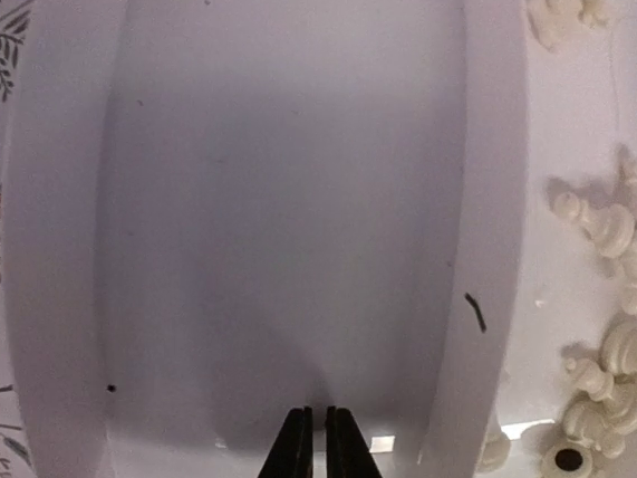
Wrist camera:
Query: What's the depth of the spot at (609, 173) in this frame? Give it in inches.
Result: approximately 3.7 inches
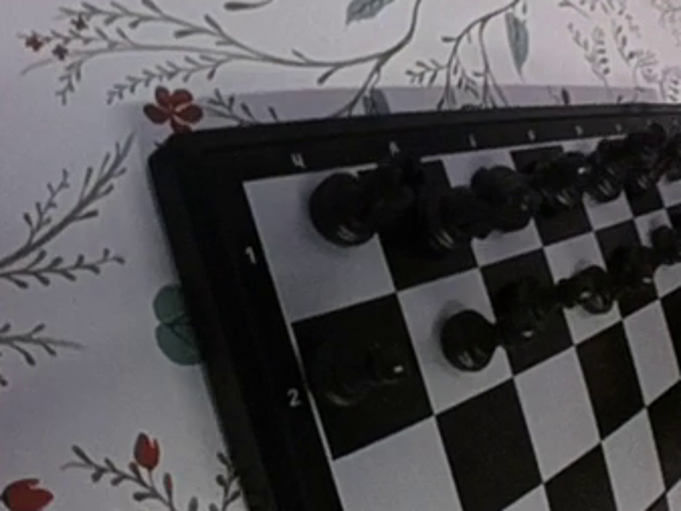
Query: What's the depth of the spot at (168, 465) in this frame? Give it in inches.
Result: approximately 5.5 inches
